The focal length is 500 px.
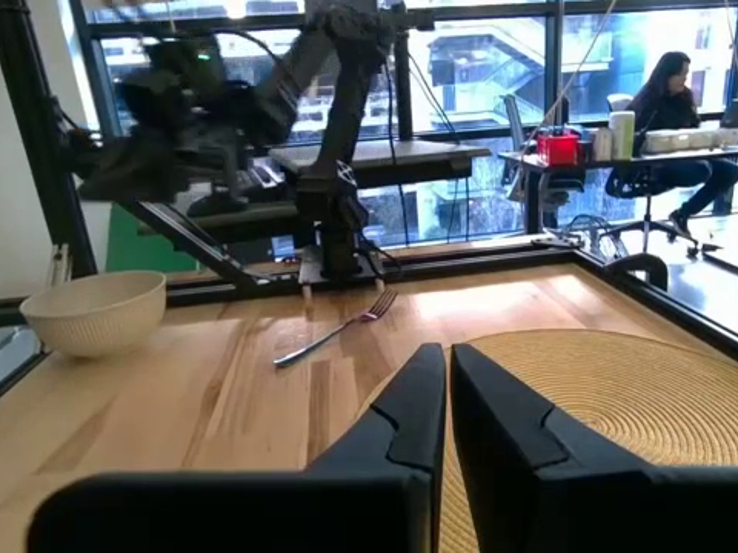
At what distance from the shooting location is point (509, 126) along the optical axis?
10.915 feet

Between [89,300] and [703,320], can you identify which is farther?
[89,300]

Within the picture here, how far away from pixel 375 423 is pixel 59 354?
2.176 ft

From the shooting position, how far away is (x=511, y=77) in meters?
3.30

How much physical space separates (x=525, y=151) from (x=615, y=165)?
56.6 centimetres

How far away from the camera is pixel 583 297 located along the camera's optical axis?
633 mm

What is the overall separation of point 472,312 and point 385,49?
0.40 meters

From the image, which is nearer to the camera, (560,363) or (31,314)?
(560,363)

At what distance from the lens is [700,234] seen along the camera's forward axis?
3.42 meters

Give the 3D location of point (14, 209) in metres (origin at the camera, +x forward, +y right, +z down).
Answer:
(3.146, -2.131, -0.403)

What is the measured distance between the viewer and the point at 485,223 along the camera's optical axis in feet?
10.26

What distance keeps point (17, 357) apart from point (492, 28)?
3.34 meters

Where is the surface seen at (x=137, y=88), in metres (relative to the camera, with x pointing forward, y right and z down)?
(0.471, -0.211, -0.173)

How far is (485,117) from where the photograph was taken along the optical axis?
11.025ft

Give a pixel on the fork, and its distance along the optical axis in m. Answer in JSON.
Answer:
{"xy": [337, 332], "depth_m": 0.602}

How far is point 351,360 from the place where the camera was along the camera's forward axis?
530mm

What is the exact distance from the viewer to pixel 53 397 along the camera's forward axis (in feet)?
1.70

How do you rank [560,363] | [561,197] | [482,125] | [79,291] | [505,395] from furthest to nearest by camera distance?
[482,125]
[561,197]
[79,291]
[560,363]
[505,395]
